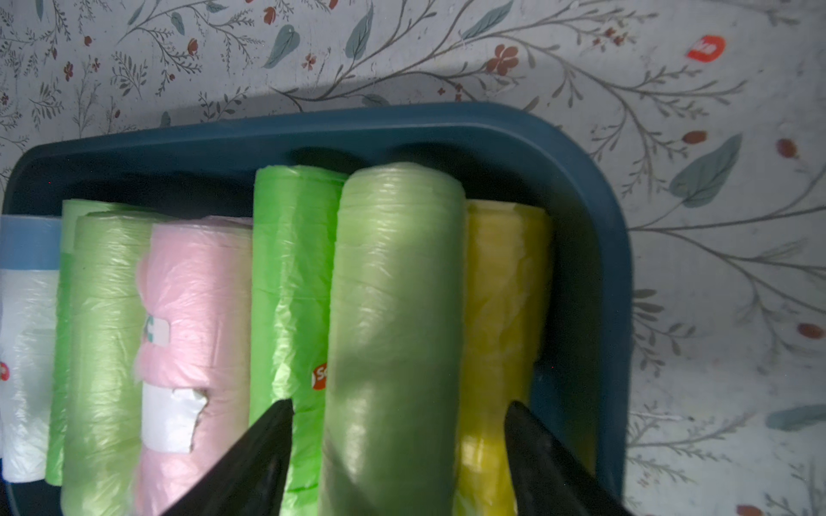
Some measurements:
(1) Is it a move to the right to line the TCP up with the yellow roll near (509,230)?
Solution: Yes
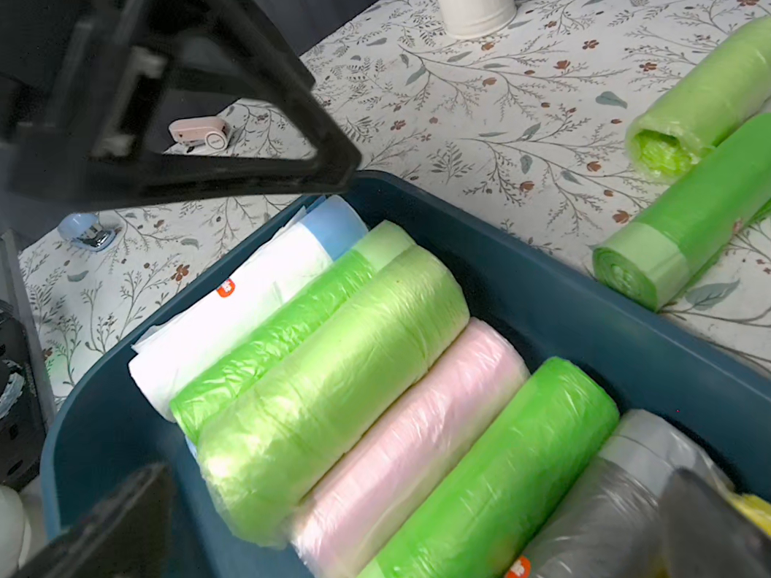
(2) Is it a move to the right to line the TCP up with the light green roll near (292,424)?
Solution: No
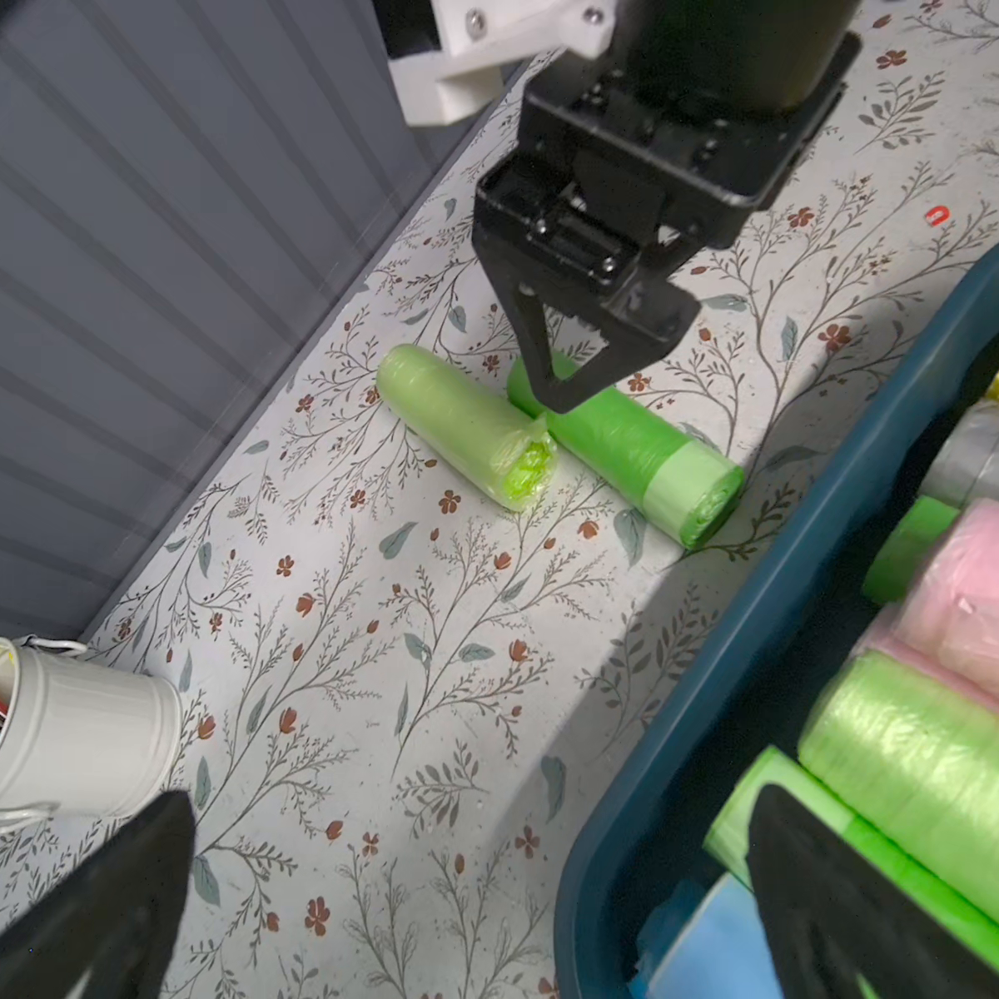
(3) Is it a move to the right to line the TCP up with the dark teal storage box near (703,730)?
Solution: Yes
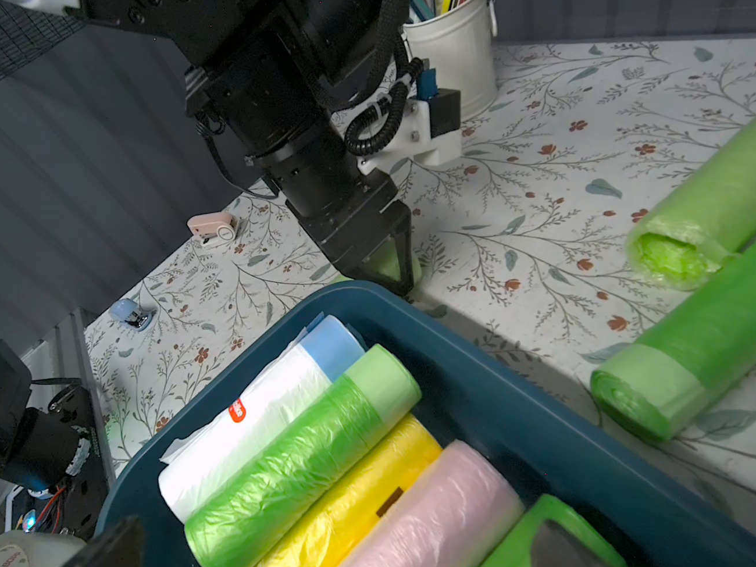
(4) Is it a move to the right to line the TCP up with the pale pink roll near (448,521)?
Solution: Yes
